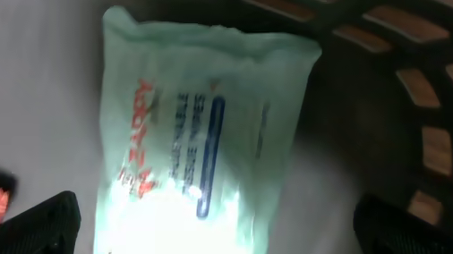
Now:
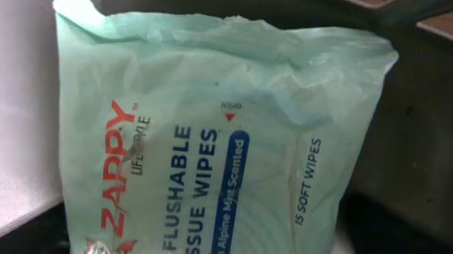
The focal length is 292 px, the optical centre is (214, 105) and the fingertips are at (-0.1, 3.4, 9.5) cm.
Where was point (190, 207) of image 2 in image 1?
[187, 147]
